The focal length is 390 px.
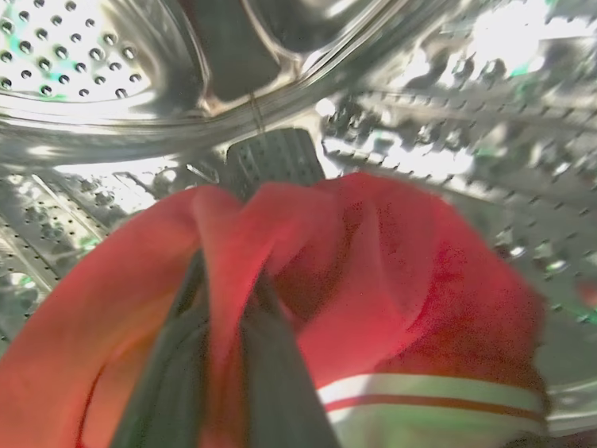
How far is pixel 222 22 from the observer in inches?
10.97

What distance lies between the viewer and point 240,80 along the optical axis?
32.1cm

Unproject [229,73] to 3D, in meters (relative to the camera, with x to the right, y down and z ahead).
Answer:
(-0.056, -0.121, 0.313)

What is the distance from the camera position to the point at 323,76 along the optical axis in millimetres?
329

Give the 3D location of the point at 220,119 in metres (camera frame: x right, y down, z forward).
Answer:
(-0.066, -0.088, 0.327)

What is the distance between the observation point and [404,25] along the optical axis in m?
0.300

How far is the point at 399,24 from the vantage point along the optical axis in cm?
30.1

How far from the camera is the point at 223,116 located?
0.330m

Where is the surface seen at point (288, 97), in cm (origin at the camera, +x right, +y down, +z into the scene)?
(-0.9, -10.7, 33.6)

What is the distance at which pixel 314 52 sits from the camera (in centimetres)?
31.7

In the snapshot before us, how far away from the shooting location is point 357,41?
31.1 cm

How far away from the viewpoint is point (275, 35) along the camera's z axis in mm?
298
